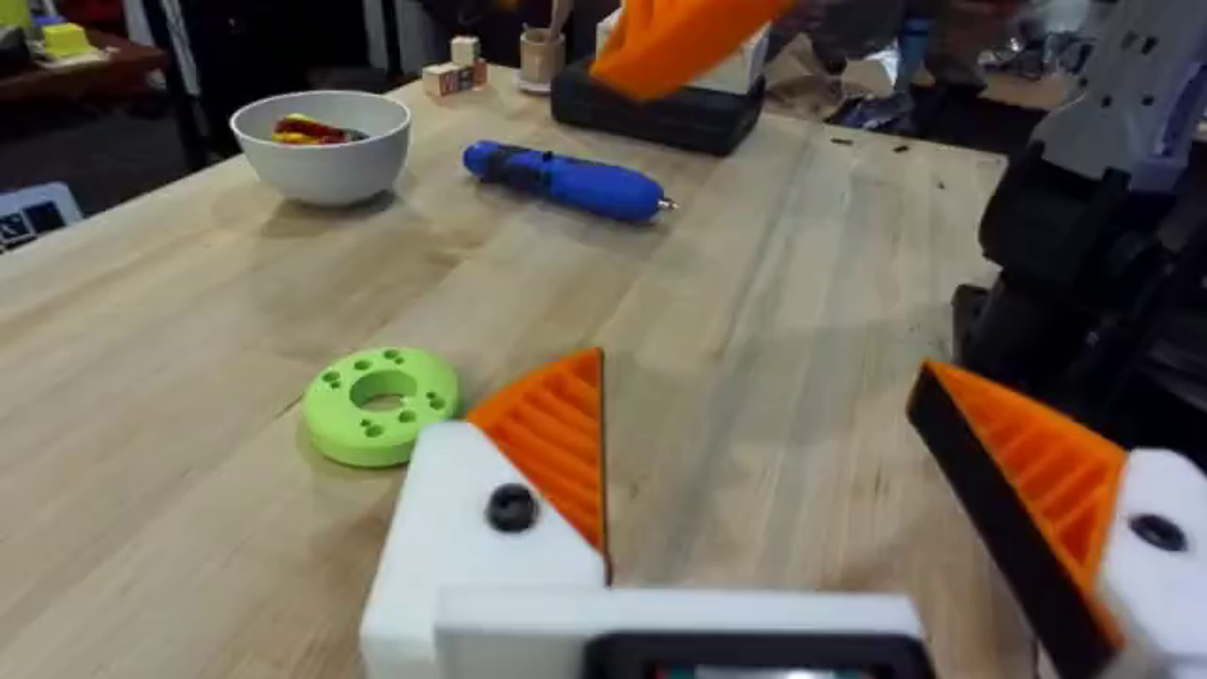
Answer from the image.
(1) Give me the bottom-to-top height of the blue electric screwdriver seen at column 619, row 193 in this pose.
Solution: Around 4.3 cm
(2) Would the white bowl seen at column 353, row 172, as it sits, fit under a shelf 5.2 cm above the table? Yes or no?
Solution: No
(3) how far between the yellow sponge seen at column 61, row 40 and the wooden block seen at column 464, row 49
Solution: Around 94.8 cm
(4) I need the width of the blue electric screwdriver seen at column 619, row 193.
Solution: Around 4.2 cm
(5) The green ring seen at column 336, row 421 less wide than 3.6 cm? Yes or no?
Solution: No
